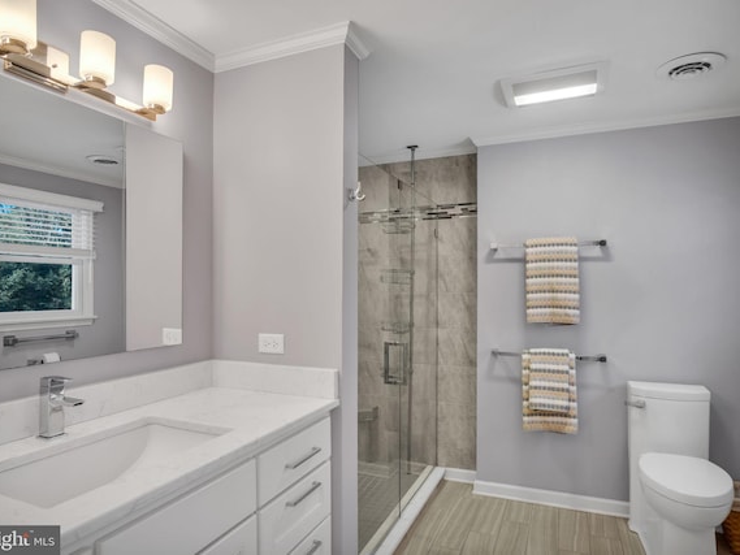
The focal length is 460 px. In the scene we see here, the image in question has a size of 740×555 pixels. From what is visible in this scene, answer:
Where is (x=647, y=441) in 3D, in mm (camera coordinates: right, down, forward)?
(1595, 943, 2565)

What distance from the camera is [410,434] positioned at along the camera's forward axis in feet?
10.0

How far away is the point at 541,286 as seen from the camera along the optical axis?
2.83 m

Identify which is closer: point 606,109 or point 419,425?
point 606,109

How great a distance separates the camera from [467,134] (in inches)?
120

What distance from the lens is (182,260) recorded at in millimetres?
2019

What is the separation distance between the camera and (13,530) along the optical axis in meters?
0.94

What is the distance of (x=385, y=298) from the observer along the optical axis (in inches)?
105

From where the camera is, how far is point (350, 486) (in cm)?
200

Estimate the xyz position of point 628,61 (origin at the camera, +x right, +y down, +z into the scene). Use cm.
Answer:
(120, -100, 207)

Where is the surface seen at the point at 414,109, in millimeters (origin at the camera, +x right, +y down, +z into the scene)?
(261, -983, 2660)

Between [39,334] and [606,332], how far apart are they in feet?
9.41

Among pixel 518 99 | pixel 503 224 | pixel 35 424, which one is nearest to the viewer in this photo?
pixel 35 424

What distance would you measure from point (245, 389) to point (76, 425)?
655mm

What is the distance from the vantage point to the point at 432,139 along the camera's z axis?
3.19m

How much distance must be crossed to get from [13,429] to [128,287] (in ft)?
1.89

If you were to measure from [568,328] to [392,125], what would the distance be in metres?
1.73

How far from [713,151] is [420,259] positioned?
6.17 feet

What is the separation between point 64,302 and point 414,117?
6.77 feet

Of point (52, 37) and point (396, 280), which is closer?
point (52, 37)

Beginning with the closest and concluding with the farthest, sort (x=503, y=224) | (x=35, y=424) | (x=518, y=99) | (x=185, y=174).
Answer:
(x=35, y=424), (x=185, y=174), (x=518, y=99), (x=503, y=224)

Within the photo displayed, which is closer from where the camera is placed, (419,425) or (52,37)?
(52,37)

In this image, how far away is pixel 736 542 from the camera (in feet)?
7.72
